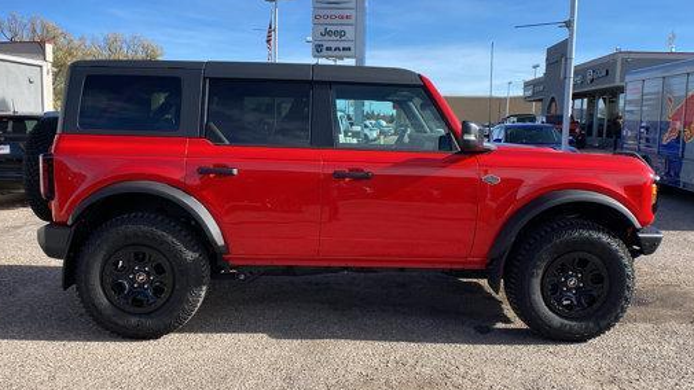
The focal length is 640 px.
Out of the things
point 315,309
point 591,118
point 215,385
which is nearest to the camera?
point 215,385

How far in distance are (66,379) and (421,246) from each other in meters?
2.44

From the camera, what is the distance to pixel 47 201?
4.66 meters

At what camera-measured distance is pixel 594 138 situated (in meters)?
35.0

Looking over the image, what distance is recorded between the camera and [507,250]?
4.52 meters

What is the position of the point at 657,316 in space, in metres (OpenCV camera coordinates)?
(2.54, 0.99, 5.21)

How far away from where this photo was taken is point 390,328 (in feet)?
15.9

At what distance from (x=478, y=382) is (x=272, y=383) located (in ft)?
4.10

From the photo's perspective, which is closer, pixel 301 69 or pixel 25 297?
pixel 301 69

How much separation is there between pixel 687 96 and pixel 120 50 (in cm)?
4503

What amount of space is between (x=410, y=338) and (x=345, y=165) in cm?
134

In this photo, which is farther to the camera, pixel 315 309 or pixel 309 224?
pixel 315 309

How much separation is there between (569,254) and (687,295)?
2.06 metres

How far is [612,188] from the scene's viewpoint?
4.56m

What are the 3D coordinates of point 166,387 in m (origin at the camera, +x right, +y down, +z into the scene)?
(-1.06, 1.14, 3.77)

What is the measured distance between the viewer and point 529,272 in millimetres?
4529

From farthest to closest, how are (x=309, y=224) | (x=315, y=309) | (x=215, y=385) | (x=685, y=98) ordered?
(x=685, y=98) → (x=315, y=309) → (x=309, y=224) → (x=215, y=385)

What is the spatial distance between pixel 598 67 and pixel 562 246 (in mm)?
33121

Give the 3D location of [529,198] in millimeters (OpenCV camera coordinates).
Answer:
(1285, 24, 4514)

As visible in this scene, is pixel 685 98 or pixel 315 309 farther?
pixel 685 98

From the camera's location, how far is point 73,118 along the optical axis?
4.53 metres

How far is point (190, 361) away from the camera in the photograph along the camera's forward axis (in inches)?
164

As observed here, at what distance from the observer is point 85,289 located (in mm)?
4485
